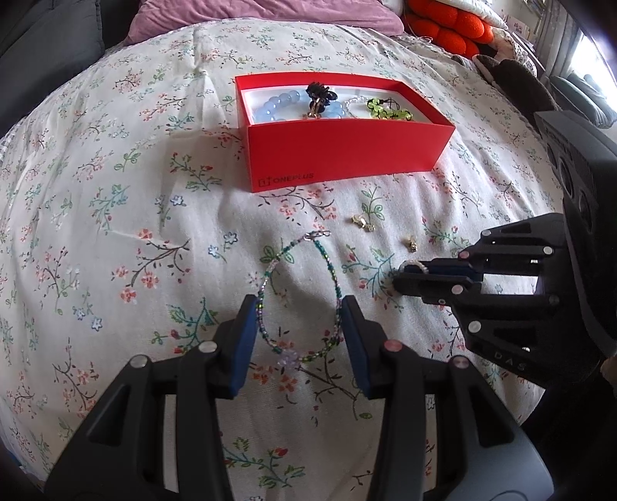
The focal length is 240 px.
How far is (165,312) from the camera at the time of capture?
0.389 feet

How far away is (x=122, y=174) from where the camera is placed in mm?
159

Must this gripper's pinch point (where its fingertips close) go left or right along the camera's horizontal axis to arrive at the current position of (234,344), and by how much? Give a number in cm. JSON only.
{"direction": "left", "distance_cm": 2.4}

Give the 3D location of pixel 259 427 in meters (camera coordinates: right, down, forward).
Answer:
(-0.020, 0.097, 0.095)

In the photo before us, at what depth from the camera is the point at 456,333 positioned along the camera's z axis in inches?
5.11

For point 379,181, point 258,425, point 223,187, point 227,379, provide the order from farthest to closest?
point 379,181, point 223,187, point 258,425, point 227,379

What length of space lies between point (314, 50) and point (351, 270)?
37.8cm

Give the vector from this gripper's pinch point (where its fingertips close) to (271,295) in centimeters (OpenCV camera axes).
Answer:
(-1.5, -0.4, 0.5)

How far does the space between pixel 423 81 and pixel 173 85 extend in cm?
41.8

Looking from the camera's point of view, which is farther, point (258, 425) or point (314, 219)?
point (314, 219)

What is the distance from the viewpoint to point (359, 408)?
10.6 centimetres

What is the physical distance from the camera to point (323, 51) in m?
0.308

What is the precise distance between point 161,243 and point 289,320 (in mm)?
96

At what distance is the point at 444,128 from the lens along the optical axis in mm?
158

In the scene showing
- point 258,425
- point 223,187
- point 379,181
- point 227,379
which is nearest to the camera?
point 227,379

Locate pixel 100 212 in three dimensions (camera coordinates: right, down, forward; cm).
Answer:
(-16.0, -2.4, 14.2)

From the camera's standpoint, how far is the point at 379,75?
30.0 cm

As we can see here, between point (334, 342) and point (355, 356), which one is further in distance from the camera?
point (334, 342)

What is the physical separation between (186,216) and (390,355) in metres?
0.144

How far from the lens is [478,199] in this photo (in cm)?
19.8

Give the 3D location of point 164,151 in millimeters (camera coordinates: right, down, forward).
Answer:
(-118, -80, 173)

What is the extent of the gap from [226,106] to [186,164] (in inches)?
3.96

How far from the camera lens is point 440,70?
357 millimetres

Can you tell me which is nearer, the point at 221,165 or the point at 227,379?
the point at 227,379

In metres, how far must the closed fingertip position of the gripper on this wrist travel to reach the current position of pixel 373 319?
0.047

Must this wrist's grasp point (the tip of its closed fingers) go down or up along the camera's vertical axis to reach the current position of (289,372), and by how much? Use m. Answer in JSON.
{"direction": "down", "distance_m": 0.035}

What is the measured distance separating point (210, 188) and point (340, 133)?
10.0cm
